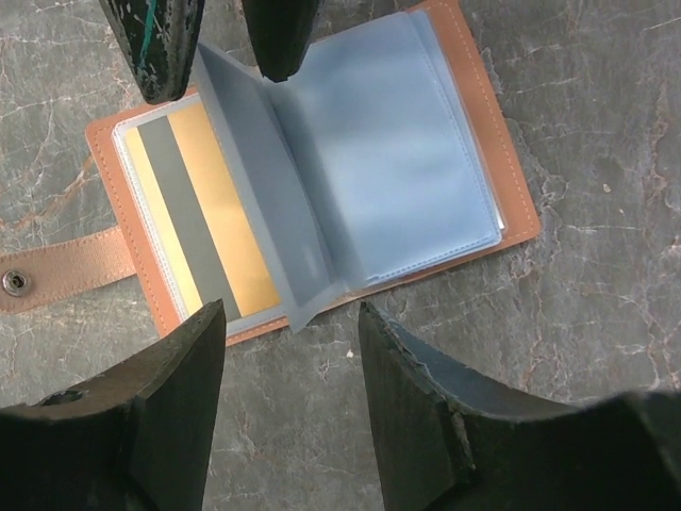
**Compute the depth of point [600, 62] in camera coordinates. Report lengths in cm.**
20.4

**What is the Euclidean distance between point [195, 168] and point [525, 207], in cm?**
13.2

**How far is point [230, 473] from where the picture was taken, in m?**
0.190

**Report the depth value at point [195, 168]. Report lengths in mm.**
178

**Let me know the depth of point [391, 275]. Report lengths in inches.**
7.1

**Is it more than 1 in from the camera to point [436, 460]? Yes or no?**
Yes.

